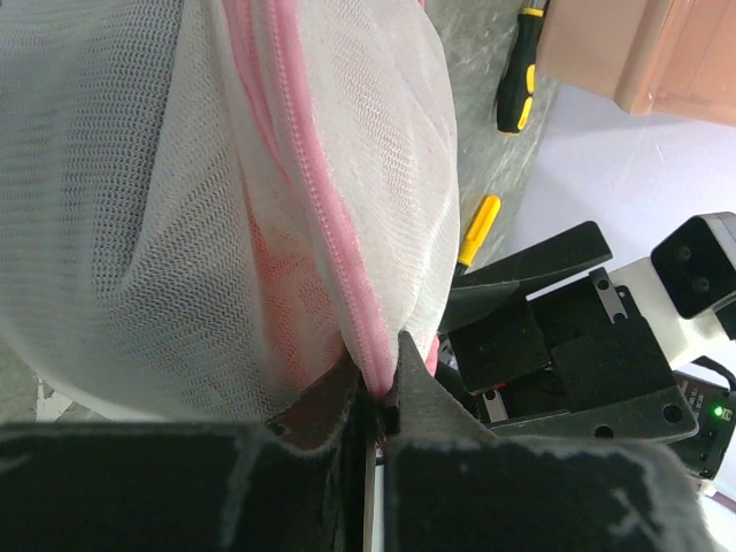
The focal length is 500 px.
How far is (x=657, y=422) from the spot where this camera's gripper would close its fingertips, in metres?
0.142

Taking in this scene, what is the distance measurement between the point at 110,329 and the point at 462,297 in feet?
0.518

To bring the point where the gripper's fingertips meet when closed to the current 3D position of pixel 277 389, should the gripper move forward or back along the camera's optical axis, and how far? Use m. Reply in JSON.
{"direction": "back", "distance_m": 0.028}

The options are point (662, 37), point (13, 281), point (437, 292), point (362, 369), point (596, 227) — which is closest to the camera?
point (362, 369)

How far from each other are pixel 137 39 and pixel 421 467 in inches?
4.27

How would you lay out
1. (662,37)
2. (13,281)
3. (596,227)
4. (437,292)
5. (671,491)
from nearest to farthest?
1. (671,491)
2. (13,281)
3. (437,292)
4. (596,227)
5. (662,37)

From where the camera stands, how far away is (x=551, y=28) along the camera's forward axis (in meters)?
0.442

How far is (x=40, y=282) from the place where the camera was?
0.118m

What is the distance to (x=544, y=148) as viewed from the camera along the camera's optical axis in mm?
681

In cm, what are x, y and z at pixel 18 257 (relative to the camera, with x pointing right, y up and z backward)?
(-8.0, 0.4, -12.0)

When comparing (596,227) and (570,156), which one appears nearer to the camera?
(596,227)

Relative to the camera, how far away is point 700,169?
1.904 feet

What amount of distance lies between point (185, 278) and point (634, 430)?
19.7 cm

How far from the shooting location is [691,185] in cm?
59.1

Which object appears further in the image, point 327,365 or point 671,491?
point 327,365

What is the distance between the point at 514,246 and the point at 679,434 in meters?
0.561

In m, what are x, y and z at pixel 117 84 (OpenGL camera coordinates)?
(-0.051, 0.039, -0.106)

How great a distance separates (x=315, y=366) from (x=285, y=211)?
0.038 meters

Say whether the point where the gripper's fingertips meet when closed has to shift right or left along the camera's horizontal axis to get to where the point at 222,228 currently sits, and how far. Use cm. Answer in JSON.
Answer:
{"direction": "left", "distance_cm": 3.7}

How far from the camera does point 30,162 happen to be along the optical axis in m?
0.114

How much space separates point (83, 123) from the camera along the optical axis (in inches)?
4.24

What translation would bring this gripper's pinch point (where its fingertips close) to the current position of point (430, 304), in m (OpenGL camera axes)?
(0.014, 0.010, -0.005)

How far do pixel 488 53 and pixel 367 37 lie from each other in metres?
0.295

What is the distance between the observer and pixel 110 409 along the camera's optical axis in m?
0.132

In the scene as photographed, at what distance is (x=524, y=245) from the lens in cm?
73.4

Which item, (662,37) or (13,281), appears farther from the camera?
(662,37)

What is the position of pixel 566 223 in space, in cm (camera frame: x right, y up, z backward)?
(28.5, 7.5, -69.3)
